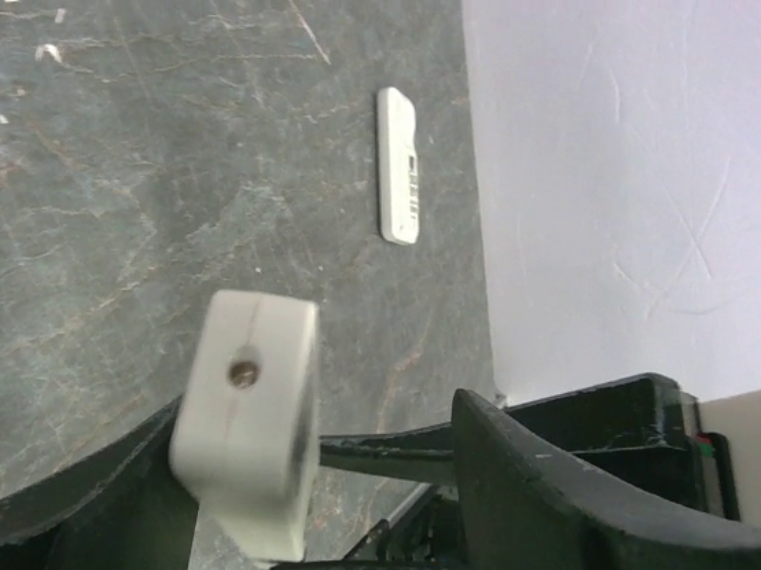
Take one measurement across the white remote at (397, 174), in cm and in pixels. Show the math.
Physical size ≈ 13.4 cm
Edges: (396, 89), (399, 243)
Size in pixels = √((399 − 396)² + (243 − 89)²) = 154 px
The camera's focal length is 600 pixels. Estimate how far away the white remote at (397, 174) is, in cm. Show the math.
Depth = focal length × physical size / size in pixels = 600 × 13.4 / 154 = 52.2 cm
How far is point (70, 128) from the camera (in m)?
0.259
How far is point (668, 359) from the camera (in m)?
0.718
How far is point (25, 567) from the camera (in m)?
0.061
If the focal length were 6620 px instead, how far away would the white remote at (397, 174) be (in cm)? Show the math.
Depth = focal length × physical size / size in pixels = 6620 × 13.4 / 154 = 576.0 cm
